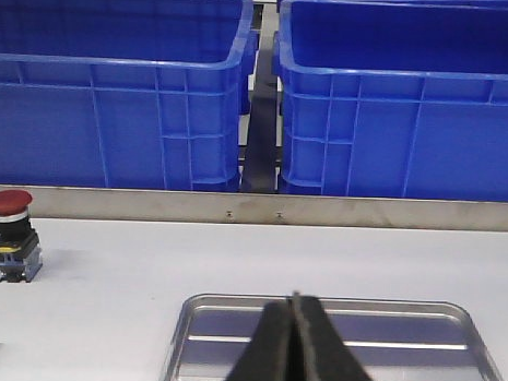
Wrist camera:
Operator: Is the tray at column 423, row 352 left or right of the gripper, and by how much, in mm? Return JSON. Use signs: + is right.
Robot: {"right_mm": 103}
Operator: Moving forward 500 millimetres along where it's aimed, does the hand stay short of the tray at column 423, row 352? Return JSON.
Robot: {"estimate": false}
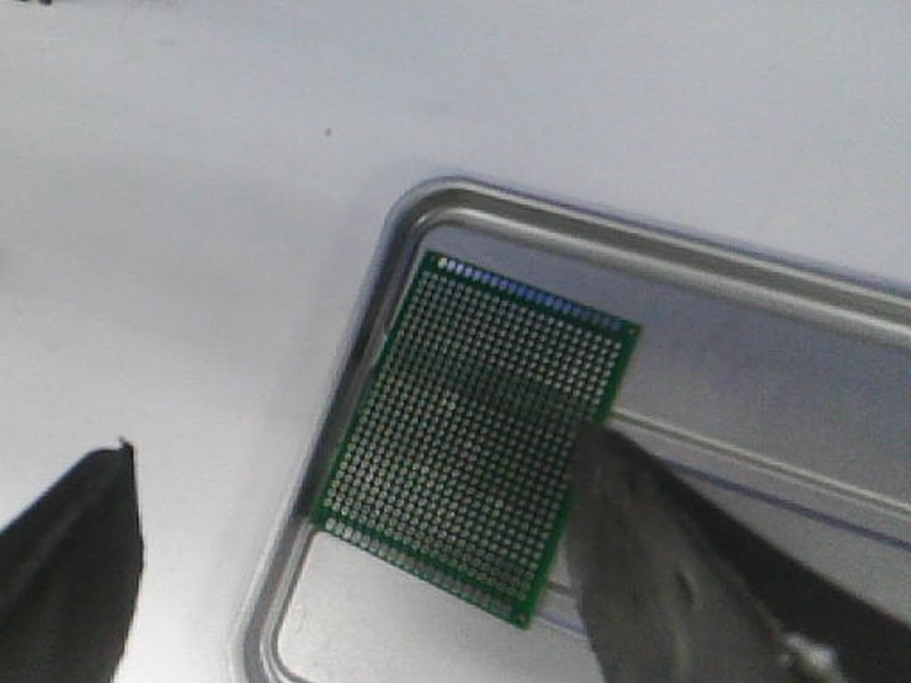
Operator: Is the tray at column 765, row 383 left or right of the gripper, and by how much, in mm? Return JSON. Positive means right.
Robot: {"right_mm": 102}
Operator: Moving forward 200 millimetres along where it's aimed, does the hand stay short of the tray at column 765, row 383? Return JSON.
Robot: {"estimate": false}
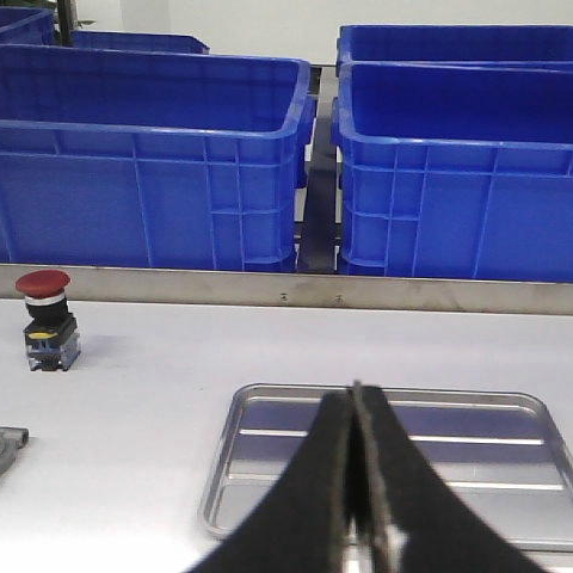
Operator: Is the tray at column 496, row 447 left or right of the gripper, and by how much, in mm? Return JSON. Positive means right.
Robot: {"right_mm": 103}
Operator: Moving forward 400 millimetres along where it's aimed, does the hand stay short of the tray at column 496, row 447? Return JSON.
Robot: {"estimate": false}
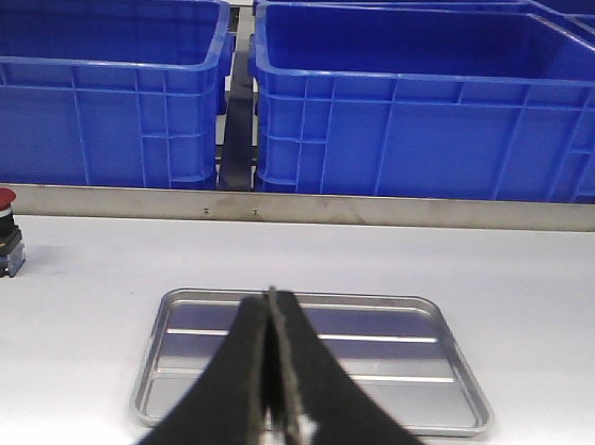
Operator: Is the tray at column 394, row 343 left or right of the gripper, and by how much, in mm? Return JSON. Count right as positive.
Robot: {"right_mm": 102}
Operator: Moving forward 150 millimetres along where it's aimed, does the hand stay short of the tray at column 394, row 343? Return JSON.
Robot: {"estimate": true}
